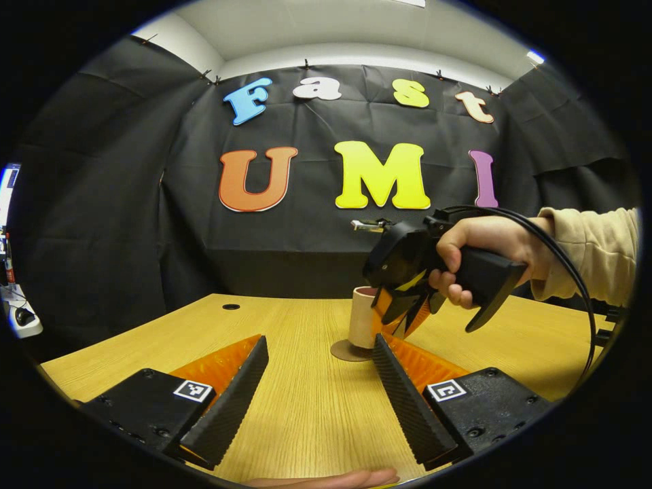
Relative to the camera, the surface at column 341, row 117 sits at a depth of 29.7 in.
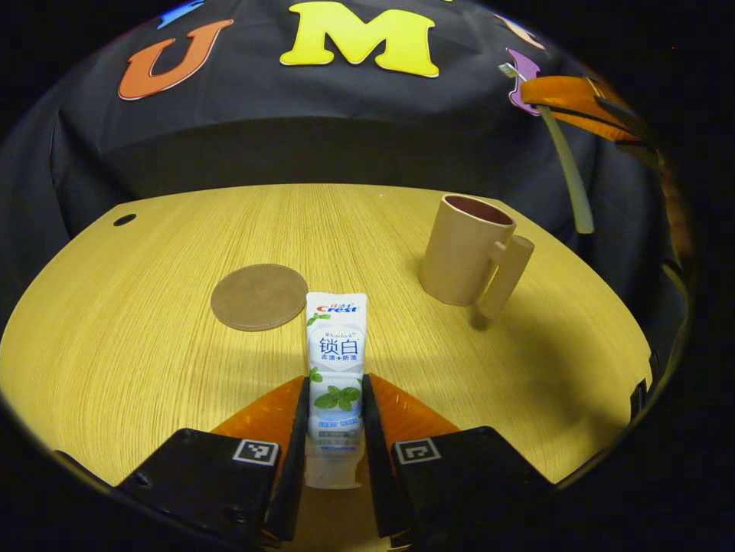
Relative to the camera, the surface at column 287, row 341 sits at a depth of 7.6 in.
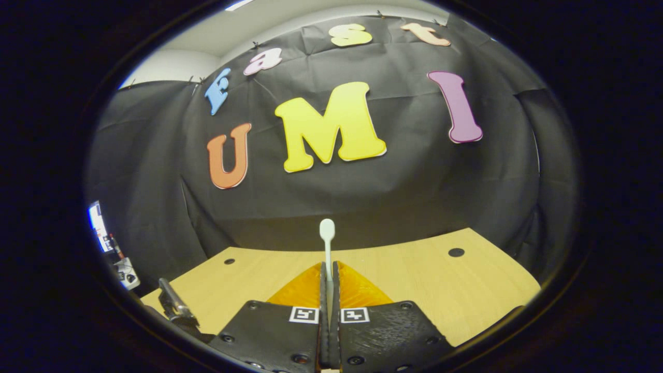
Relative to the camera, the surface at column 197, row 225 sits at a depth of 25.6 in.
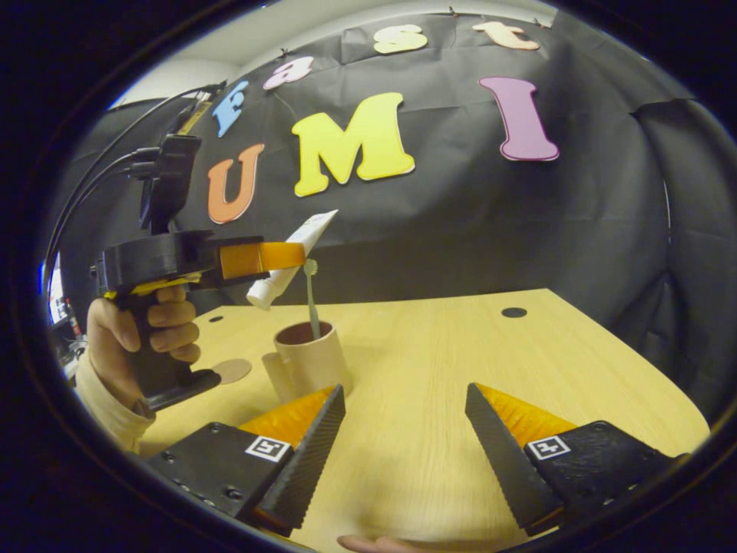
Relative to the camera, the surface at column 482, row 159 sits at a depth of 17.8 in.
